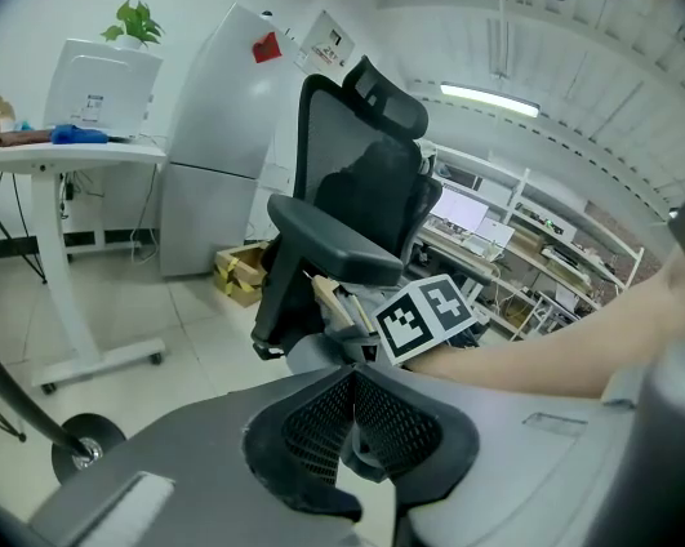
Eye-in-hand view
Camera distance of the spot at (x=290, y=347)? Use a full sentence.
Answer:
In this image, the depth of the spot at (x=290, y=347) is roughly 344 mm.
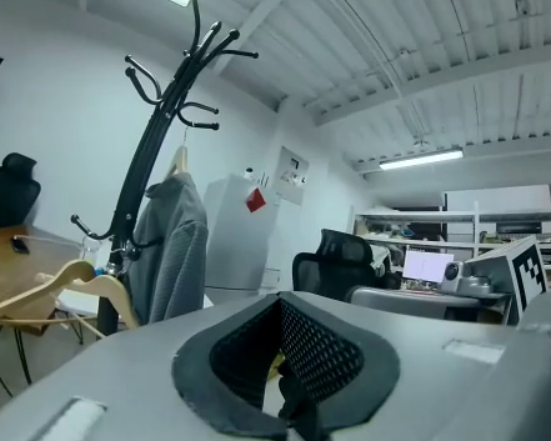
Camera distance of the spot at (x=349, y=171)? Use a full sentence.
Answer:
In this image, the depth of the spot at (x=349, y=171) is roughly 3155 mm.
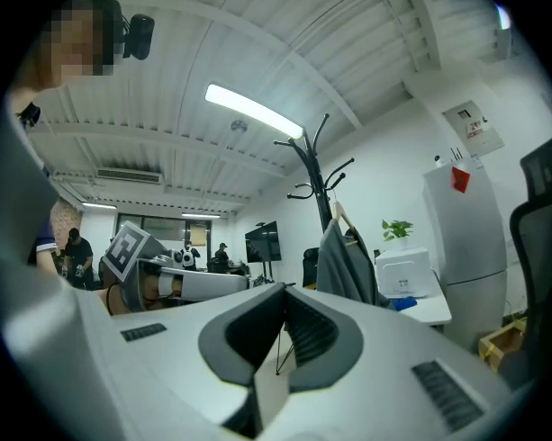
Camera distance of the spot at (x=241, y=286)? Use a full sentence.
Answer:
In this image, the depth of the spot at (x=241, y=286) is roughly 141 mm.
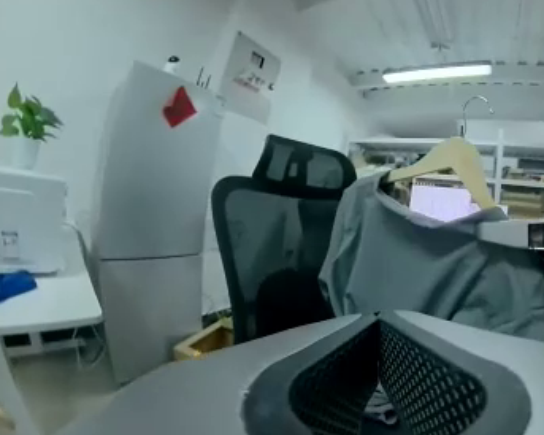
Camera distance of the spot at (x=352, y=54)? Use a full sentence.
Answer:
In this image, the depth of the spot at (x=352, y=54) is roughly 2437 mm.
